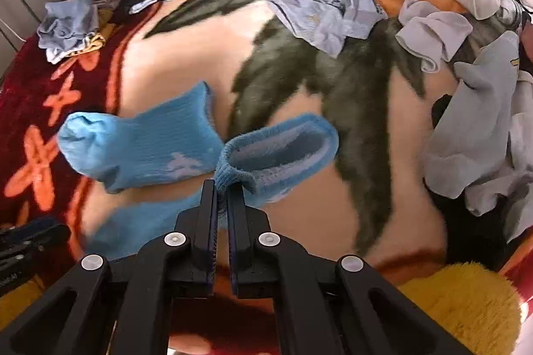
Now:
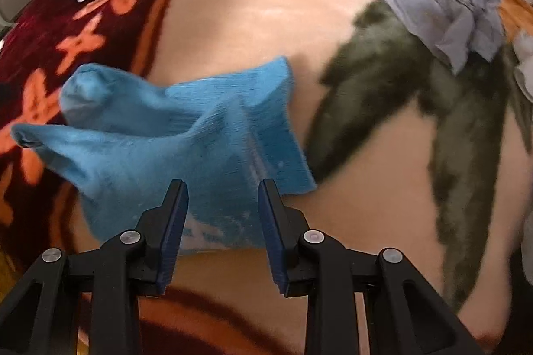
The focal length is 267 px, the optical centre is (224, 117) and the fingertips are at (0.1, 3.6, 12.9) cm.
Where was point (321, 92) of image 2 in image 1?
[232, 98]
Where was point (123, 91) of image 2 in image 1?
[103, 127]
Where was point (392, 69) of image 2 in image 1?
[282, 69]
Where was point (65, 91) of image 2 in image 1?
[60, 136]
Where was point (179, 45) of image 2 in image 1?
[135, 87]
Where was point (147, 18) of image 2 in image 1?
[110, 70]
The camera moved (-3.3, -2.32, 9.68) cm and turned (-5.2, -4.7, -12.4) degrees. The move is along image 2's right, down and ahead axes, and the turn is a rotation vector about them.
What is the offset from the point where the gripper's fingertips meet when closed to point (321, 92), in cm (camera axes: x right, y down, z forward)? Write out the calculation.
Match in image 1: (232, 98)
Lens distortion: too large to triangulate
Depth by eye ≈ 19.2 cm
Right of the camera ≈ 7.3 cm
Down from the camera ≈ -1.9 cm
Offset = (right, down, depth) - fingertips = (7.3, -1.9, 19.2) - (0.1, 3.6, 12.9) = (7.2, -5.5, 6.3) cm
Would the fingertips close on that exact spot? no
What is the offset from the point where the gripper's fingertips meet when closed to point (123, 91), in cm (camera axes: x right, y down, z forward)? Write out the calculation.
Match in image 1: (103, 127)
Lens distortion: small
With the camera's turn undone = (103, 127) rotated by (5.2, 4.7, 12.4) degrees = (131, 80)
Disparity in y = 80 - 91 = -11 px
Pixels from centre = 80 - 117 = -37 px
Depth = (focal length * move down - pixels from centre * move ahead) / disparity = (267 * (-2.32) - (-37) * 9.68) / (-11) = (-619.44 - (-358.16)) / (-11) = -261.28 / (-11) = 23.8 cm
Right of the camera ≈ -9.5 cm
Down from the camera ≈ -2.5 cm
Offset = (right, down, depth) - fingertips = (-9.5, -2.5, 23.8) - (0.1, 3.6, 12.9) = (-9.6, -6.1, 10.9) cm
Would the fingertips close on that exact spot? no
